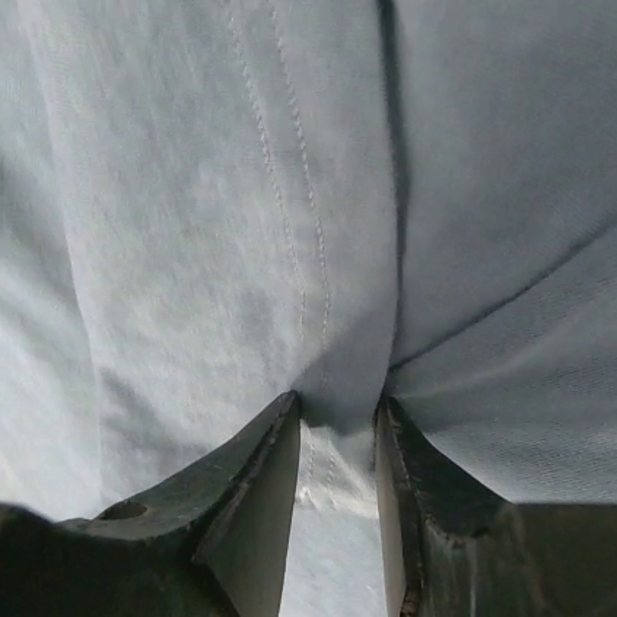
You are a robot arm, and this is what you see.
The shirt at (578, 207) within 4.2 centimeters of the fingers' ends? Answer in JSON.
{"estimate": false}
